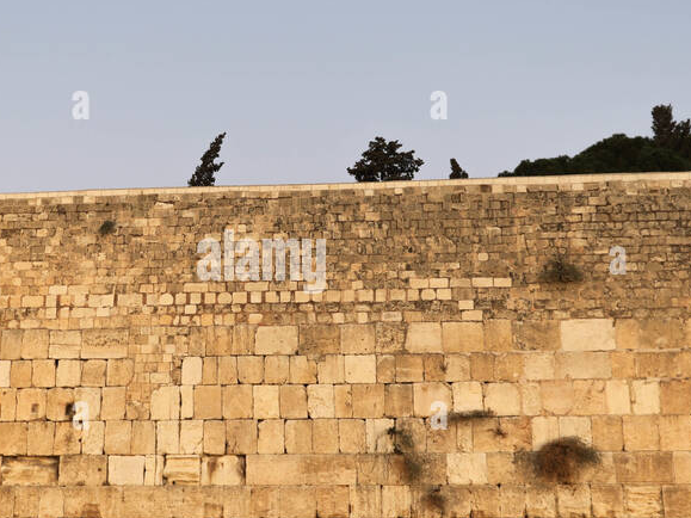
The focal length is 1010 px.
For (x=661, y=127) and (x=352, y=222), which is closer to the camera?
(x=352, y=222)

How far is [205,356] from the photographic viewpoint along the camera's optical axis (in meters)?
16.5

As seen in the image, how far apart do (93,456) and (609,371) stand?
8368 mm

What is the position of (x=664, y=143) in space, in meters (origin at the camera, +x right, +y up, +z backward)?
(9.98, 3.58, -33.18)

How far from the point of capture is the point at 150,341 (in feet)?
54.5

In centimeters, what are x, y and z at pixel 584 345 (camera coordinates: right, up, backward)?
(380, -140, -1657)

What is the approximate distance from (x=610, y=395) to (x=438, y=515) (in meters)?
3.34

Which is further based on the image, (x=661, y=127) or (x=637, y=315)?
(x=661, y=127)

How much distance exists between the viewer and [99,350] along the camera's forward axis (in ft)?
54.5

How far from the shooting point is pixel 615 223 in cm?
1722

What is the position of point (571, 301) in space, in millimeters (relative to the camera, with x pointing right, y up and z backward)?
(3641, -705, -16818)

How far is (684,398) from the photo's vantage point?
16.3 meters

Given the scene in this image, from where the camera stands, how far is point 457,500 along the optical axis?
1569cm

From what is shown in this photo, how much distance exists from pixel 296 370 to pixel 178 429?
7.02ft

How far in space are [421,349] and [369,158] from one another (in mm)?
13155

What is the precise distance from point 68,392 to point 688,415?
9.89 m

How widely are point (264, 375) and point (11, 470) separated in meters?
4.40

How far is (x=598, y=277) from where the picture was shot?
1696 centimetres

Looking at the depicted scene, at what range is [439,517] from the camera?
1559 cm

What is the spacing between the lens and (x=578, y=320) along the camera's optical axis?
1671 cm
